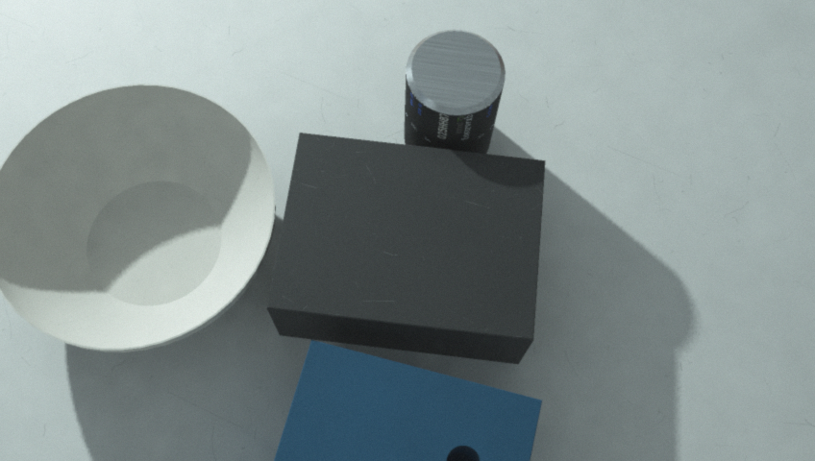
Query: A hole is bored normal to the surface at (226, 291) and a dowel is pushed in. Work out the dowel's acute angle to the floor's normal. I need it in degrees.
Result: 45
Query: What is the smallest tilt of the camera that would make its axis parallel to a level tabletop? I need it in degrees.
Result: 68
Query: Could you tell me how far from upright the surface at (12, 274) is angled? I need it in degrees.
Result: 26
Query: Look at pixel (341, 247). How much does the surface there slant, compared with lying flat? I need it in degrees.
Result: 0
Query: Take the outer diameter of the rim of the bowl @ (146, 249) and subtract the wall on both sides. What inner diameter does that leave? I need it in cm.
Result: 21
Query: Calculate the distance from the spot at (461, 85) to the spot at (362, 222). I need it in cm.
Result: 12
